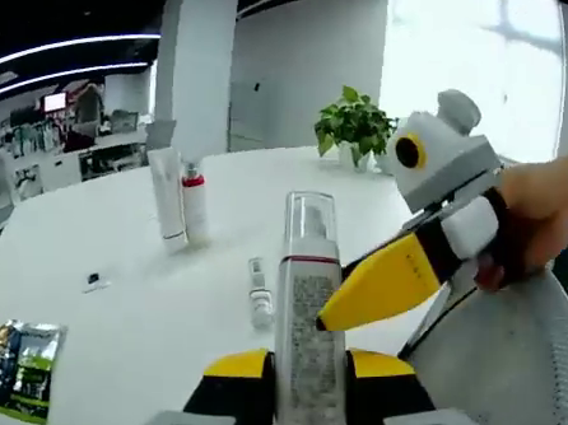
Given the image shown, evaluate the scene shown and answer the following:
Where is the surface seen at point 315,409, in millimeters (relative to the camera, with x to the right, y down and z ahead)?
(10, 71, 78)

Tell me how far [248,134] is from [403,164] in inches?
145.53

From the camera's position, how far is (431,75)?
196.3cm

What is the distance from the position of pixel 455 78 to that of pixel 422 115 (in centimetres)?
244.6

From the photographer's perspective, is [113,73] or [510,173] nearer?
[510,173]

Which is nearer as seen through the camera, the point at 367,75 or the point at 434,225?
the point at 434,225

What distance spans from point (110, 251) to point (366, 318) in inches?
20.18

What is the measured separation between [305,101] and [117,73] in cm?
398.2

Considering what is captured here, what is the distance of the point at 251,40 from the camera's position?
3.28 metres

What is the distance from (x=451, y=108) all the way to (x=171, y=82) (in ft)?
9.76

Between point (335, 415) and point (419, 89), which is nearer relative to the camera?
point (335, 415)

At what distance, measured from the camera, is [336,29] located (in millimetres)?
2435

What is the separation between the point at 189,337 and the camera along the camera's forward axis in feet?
0.93

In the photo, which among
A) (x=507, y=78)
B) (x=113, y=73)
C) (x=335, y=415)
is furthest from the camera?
(x=113, y=73)

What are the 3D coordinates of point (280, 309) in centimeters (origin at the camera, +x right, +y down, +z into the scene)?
(-0.2, 4.0, 10.6)

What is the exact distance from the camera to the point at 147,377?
0.726 ft

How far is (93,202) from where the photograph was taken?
669 mm

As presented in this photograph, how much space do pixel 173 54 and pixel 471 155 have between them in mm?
3039

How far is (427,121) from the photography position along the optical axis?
156mm

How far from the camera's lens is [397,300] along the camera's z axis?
9.4 centimetres

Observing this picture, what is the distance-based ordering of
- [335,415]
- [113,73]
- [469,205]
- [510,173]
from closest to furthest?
[335,415] < [469,205] < [510,173] < [113,73]

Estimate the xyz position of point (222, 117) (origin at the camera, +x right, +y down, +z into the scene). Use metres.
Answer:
(-0.742, -1.120, 2.989)

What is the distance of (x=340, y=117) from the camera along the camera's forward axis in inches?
39.91
